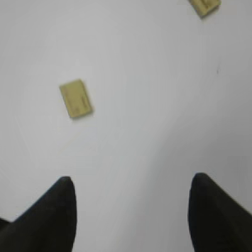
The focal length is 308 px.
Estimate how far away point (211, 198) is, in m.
0.097
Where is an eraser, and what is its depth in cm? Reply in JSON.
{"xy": [77, 99], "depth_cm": 27.9}
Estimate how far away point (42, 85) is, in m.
0.289
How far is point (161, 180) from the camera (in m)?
0.296
